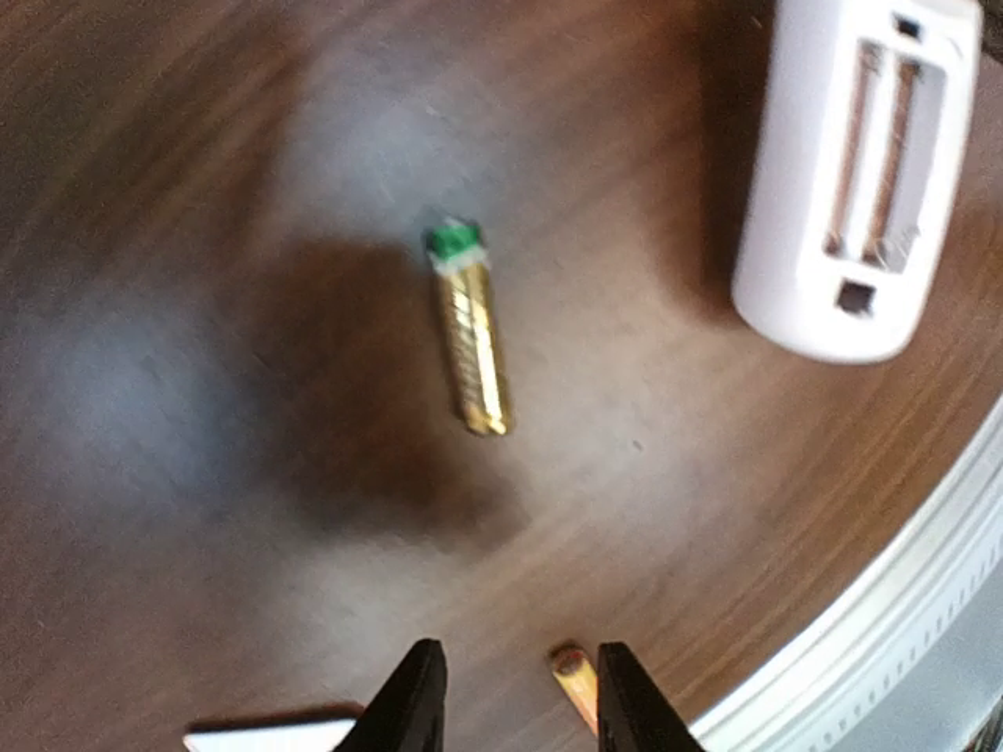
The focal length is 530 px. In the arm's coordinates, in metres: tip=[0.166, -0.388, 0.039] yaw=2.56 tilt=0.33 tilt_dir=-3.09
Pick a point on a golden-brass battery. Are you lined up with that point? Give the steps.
Golden-brass battery: pixel (458, 254)
Spot straight below the gripper: (483, 574)
Offset right in the picture ≈ -0.005 m
Offset up in the picture ≈ 0.075 m
Picture right, in the arm's axes = (cos(yaw), sin(yaw)) = (cos(2.56), sin(2.56)) = (-0.836, 0.549)
Picture up, in the arm's axes = (-sin(yaw), cos(yaw)) = (-0.549, -0.836)
Move = offset right * picture right + offset up * picture up = -0.005 * (-0.836, 0.549) + 0.075 * (-0.549, -0.836) = (-0.037, -0.065) m
Target = tip + move = (0.166, -0.388) + (-0.037, -0.065) = (0.129, -0.453) m
Distance to move = sqrt((-0.037)^2 + (-0.065)^2) = 0.075 m
Lined up (within 0.02 m)? 0.075 >= 0.02, so no
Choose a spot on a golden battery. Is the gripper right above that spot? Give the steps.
Golden battery: pixel (572, 669)
Spot straight below the gripper: (483, 574)
Offset right in the picture ≈ 0.024 m
Offset up in the picture ≈ -0.035 m
Picture right, in the arm's axes = (cos(yaw), sin(yaw)) = (cos(2.56), sin(2.56)) = (-0.836, 0.549)
Picture up, in the arm's axes = (-sin(yaw), cos(yaw)) = (-0.549, -0.836)
Move = offset right * picture right + offset up * picture up = 0.024 * (-0.836, 0.549) + (-0.035) * (-0.549, -0.836) = (-0.001, 0.042) m
Target = tip + move = (0.166, -0.388) + (-0.001, 0.042) = (0.165, -0.346) m
Distance to move = sqrt((-0.001)^2 + 0.042^2) = 0.042 m
Lined up (within 0.02 m)? 0.042 >= 0.02, so no
